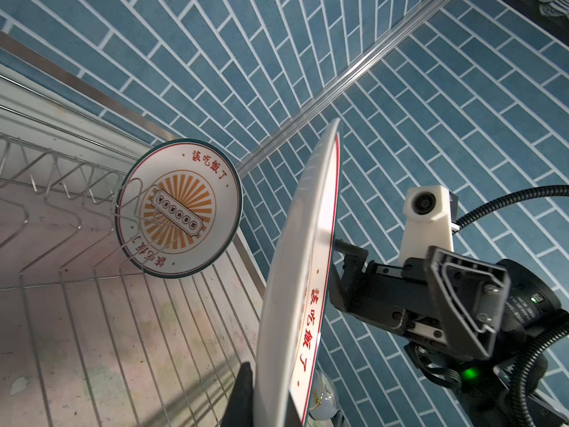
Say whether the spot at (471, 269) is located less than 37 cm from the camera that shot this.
Yes.

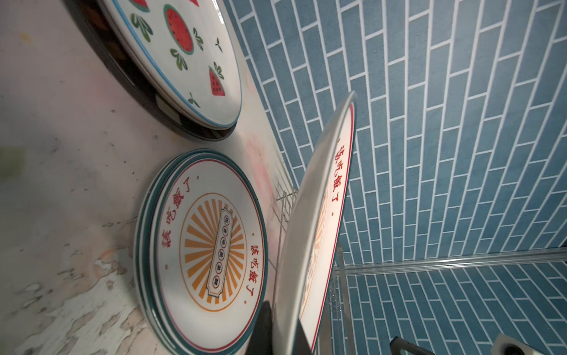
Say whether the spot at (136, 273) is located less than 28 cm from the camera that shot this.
Yes.

